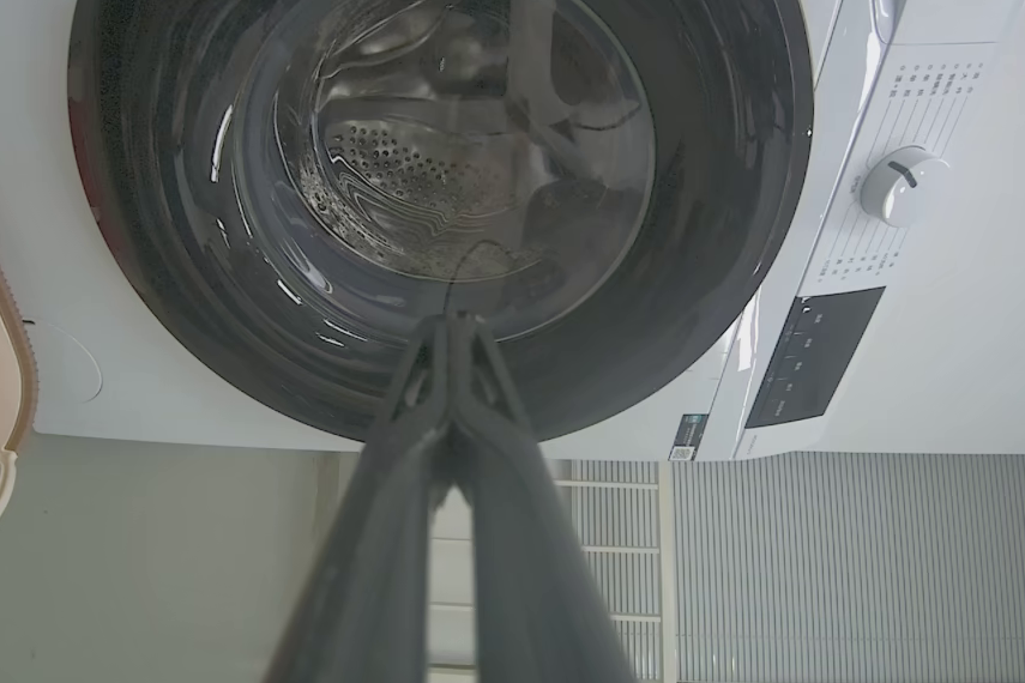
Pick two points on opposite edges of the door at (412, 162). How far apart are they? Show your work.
Physical size ≈ 49.5 cm
Endpoints: (78, 162), (803, 162)
Apparent size = 803 - 78 = 725 px
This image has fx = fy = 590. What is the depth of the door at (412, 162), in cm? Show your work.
Depth = focal length · physical size / apparent size = 590 · 49.5 / 725 = 40.3 cm
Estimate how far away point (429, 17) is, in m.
0.420
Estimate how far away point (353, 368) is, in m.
0.517
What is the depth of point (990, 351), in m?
0.562
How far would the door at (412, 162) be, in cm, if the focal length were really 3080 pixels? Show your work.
Depth = focal length · physical size / apparent size = 3080 · 49.5 / 725 = 210.3 cm
